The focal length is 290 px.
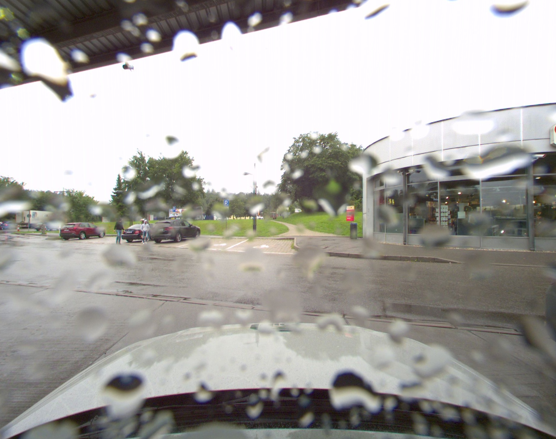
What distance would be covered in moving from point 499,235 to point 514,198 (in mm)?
7487

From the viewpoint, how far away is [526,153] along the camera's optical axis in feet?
37.0

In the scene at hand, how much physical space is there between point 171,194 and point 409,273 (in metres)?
50.7

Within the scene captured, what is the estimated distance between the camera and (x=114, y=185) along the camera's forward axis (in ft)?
152

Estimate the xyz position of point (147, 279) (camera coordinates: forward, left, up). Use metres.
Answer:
(7.14, 3.31, -1.50)

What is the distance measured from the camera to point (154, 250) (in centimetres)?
1485

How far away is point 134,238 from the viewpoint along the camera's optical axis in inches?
832

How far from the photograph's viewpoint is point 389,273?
7.77 meters

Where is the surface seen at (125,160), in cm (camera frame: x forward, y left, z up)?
(5502, 3001, 1152)

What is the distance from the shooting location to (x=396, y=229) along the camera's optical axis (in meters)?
14.8

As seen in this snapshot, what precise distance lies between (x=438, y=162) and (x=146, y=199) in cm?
5125

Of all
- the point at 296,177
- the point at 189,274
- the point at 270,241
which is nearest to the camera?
the point at 189,274

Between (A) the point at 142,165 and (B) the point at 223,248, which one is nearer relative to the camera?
(B) the point at 223,248

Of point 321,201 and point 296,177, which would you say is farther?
point 321,201

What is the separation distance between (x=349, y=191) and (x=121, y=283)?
37002 millimetres

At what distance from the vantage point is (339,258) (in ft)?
34.5

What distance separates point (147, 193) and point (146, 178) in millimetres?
2865

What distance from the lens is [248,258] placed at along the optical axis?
1123 cm

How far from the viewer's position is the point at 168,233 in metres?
19.3

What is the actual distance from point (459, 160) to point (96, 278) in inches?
554

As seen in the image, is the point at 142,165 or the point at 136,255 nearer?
the point at 136,255

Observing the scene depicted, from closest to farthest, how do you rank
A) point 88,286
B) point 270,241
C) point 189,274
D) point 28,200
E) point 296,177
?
point 88,286 < point 189,274 < point 270,241 < point 296,177 < point 28,200

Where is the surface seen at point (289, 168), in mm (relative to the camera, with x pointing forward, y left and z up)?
(43906, -1729, 7830)
